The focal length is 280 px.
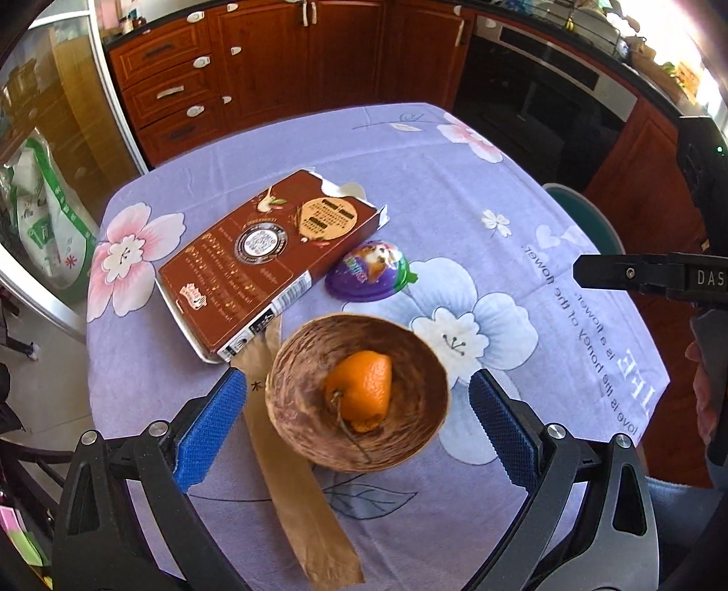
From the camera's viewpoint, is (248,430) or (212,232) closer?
(248,430)

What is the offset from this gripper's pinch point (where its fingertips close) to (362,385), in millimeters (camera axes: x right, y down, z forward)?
(4, 18, 29)

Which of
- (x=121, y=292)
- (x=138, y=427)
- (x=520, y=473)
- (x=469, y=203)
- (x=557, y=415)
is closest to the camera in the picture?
(x=520, y=473)

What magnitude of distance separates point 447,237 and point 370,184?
10.1 centimetres

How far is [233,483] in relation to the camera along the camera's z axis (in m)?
0.144

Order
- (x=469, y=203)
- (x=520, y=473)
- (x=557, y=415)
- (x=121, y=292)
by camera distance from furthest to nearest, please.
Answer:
(x=469, y=203) > (x=121, y=292) > (x=557, y=415) > (x=520, y=473)

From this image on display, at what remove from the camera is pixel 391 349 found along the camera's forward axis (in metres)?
0.185

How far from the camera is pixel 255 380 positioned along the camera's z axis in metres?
0.182

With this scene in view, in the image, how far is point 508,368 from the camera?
0.637ft

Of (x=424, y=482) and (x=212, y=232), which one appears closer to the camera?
(x=424, y=482)

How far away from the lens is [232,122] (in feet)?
3.346

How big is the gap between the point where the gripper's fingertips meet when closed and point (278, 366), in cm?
5.7

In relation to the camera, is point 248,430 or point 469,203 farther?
point 469,203

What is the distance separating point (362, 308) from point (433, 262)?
79 mm

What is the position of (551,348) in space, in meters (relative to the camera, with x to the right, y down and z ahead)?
(0.175, 0.047, 0.203)

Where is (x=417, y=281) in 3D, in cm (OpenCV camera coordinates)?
(5.2, -1.2, 22.9)

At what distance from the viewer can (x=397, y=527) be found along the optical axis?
136 millimetres

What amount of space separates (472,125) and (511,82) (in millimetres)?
269

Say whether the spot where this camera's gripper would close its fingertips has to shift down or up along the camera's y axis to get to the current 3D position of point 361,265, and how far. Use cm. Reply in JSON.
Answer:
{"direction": "up", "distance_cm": 5.7}

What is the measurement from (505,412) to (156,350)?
0.239m

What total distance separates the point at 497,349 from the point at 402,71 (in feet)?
4.497

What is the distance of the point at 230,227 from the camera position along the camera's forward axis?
0.717ft

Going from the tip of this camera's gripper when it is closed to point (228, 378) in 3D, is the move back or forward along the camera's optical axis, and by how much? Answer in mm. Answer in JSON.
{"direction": "back", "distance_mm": 33}

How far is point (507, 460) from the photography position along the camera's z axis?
0.229 feet

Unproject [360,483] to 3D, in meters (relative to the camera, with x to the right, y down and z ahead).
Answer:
(0.003, 0.121, 0.152)

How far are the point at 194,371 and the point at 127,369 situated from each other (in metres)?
0.074

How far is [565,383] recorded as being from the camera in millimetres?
187
